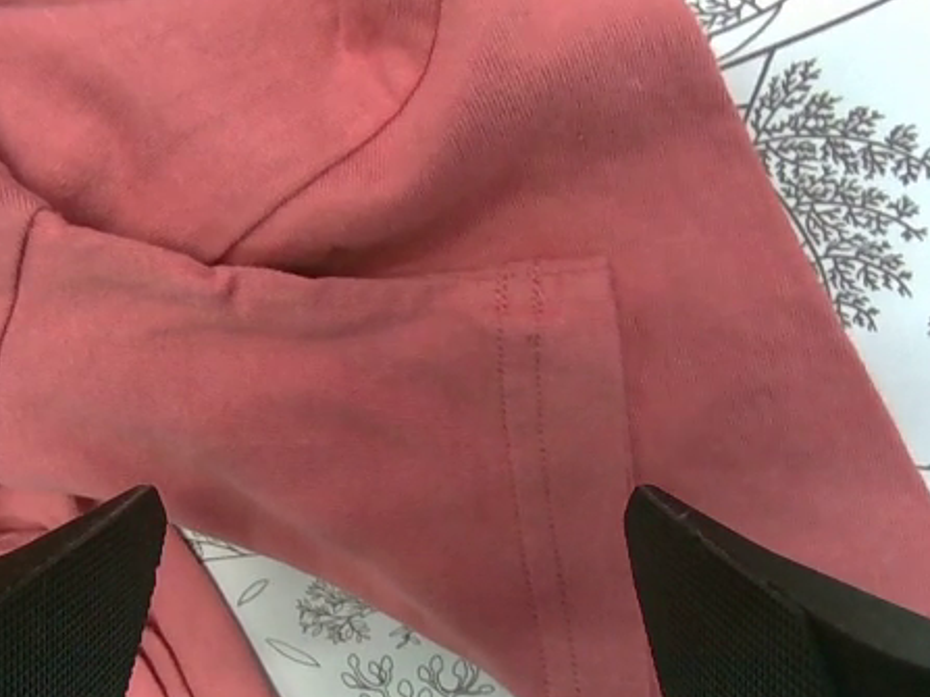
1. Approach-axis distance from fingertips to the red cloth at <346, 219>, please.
0.032 m
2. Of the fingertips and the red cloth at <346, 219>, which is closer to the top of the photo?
The red cloth at <346, 219>
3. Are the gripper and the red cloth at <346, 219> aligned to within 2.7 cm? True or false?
False
